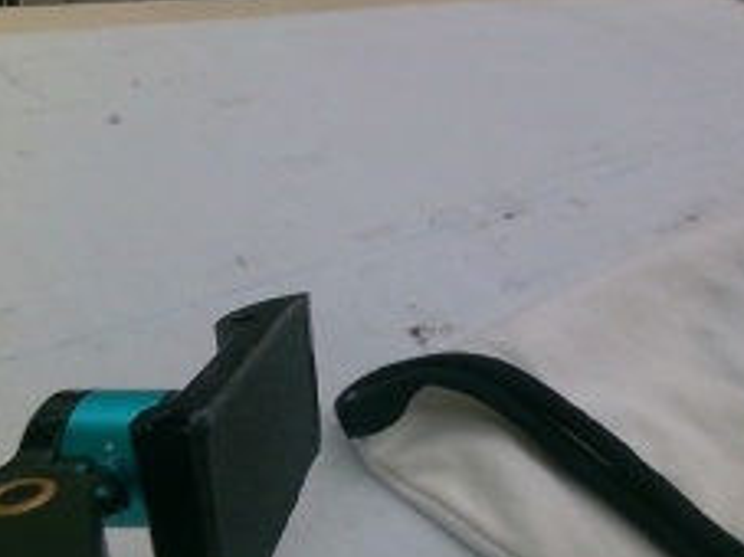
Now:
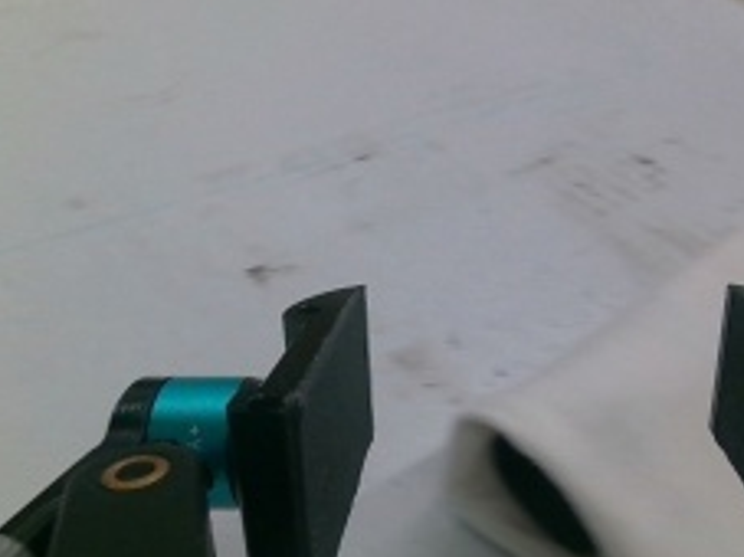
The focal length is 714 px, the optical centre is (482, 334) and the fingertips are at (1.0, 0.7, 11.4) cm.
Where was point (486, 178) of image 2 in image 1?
[633, 236]
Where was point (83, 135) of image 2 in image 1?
[243, 195]
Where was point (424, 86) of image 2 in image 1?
[562, 144]
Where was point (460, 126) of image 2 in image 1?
[601, 183]
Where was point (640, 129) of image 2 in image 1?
out of view
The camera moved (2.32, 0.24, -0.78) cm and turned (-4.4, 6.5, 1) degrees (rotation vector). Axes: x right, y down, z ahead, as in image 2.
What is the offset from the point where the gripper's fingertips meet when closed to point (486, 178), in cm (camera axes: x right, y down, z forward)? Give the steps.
Match in image 1: (633, 236)
Lens distortion: small
Without the rotation = (633, 236) rotated by (4.4, -6.5, -1) degrees = (549, 180)
Disparity in x = 549 − 486 = 63 px
Pixels from centre = 549 − 482 = 67 px
Depth = (focal length × move right − pixels from centre × move ahead) ÷ disparity = (714 × 2.32 − 67 × (-0.78)) ÷ 63 = (1656.48 − (-52.26)) ÷ 63 = 1708.74 ÷ 63 = 27.1 cm
Right of the camera = (x − centre x) × depth ÷ focal length = (486 − 482) × 27.1 ÷ 714 = 0.2 cm
Down from the camera = (y − centre y) × depth ÷ focal length = (178 − 334) × 27.1 ÷ 714 = -5.9 cm
From the fingertips = (right, down, depth) − fingertips = (0.2, -5.9, 27.1) − (1.0, 0.7, 11.4) = (-0.8, -6.6, 15.7) cm
Between the fingers? no
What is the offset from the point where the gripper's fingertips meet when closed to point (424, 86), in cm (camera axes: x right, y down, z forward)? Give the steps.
Match in image 1: (562, 144)
Lens distortion: small
Without the rotation = (562, 144) rotated by (4.4, -6.5, -1) degrees = (478, 85)
Disparity in x = 478 − 424 = 54 px
Pixels from centre = 478 − 482 = -4 px
Depth = (focal length × move right − pixels from centre × move ahead) ÷ disparity = (714 × 2.32 − (-4) × (-0.78)) ÷ 54 = (1656.48 − 3.12) ÷ 54 = 1653.36 ÷ 54 = 30.6 cm
Right of the camera = (x − centre x) × depth ÷ focal length = (424 − 482) × 30.6 ÷ 714 = -2.5 cm
Down from the camera = (y − centre y) × depth ÷ focal length = (86 − 334) × 30.6 ÷ 714 = -10.6 cm
From the fingertips = (right, down, depth) − fingertips = (-2.5, -10.6, 30.6) − (1.0, 0.7, 11.4) = (-3.5, -11.3, 19.2) cm
Between the fingers? no
